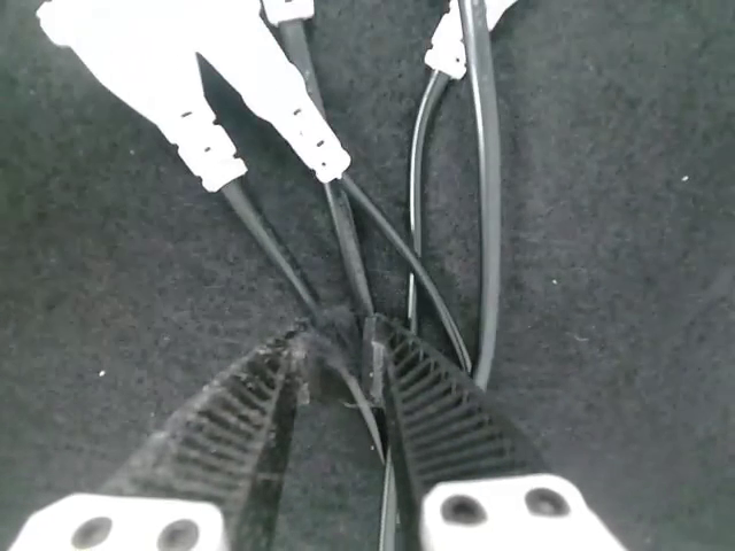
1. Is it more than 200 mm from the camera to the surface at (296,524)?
no
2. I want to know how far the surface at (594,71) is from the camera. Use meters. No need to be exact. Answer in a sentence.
The distance from the camera to the surface at (594,71) is 0.12 m.
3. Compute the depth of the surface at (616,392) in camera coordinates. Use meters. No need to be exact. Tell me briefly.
The surface at (616,392) is at a depth of 0.14 m.
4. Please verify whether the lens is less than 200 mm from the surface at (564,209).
yes
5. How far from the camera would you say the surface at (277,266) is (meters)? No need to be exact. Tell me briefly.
The surface at (277,266) is at a depth of 0.12 m.
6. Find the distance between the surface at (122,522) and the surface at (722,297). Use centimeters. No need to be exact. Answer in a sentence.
The actual distance between the surface at (122,522) and the surface at (722,297) is close to 14 cm.
